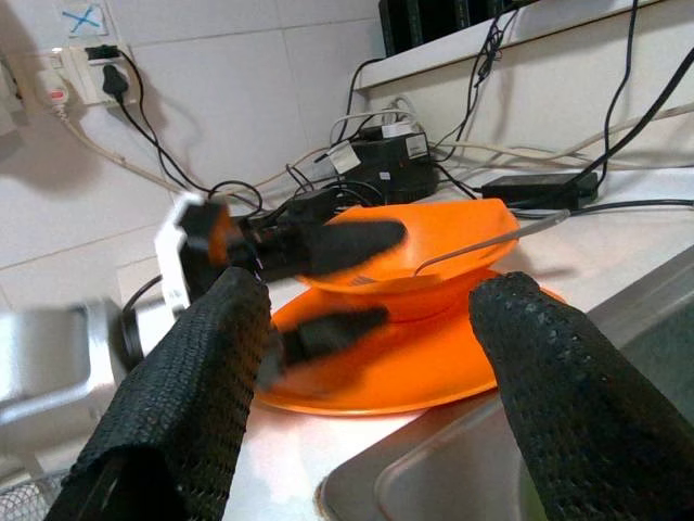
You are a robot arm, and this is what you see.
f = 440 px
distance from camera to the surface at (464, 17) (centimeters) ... 68.5
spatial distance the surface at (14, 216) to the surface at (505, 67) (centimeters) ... 74.7
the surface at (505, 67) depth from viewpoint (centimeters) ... 60.8
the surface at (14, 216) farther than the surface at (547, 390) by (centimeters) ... 56.4
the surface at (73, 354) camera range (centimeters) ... 20.6
